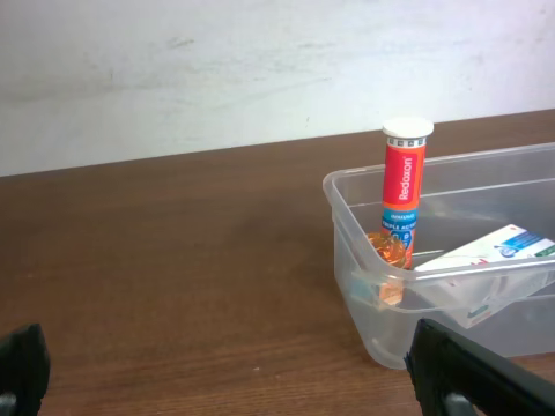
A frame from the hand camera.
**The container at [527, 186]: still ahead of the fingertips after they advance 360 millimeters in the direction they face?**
no

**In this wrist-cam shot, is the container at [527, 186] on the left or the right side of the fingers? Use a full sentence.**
For alignment with the container at [527, 186], the direction of travel is right.

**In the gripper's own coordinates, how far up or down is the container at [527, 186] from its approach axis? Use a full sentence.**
The gripper's vertical error to the container at [527, 186], expressed in its own frame, is 55 millimeters down.

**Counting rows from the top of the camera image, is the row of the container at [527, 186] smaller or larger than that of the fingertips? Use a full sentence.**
The row number is smaller for the container at [527, 186].

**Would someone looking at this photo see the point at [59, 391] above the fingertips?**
No.

